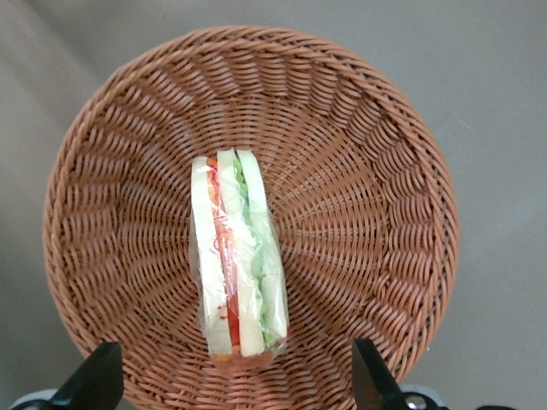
**In this picture, how far from the camera is the basket near 361,136?**
11.7 inches

**Measure the straight-line distance from the basket near 361,136 to the sandwich near 238,262.**
5.5 inches

**Using depth, how far is the spot at pixel 161,195 from the spot at pixel 81,139?**
2.9 inches

**quick q: the sandwich near 238,262 under 5 inches from the cam? (yes/no)**
no

**Which one is less deep in the scene, the spot at pixel 81,139 or the spot at pixel 507,175?**
the spot at pixel 81,139

**For my depth test, please say which of the spot at pixel 49,151 and the spot at pixel 50,196 is the farther object.**
the spot at pixel 49,151

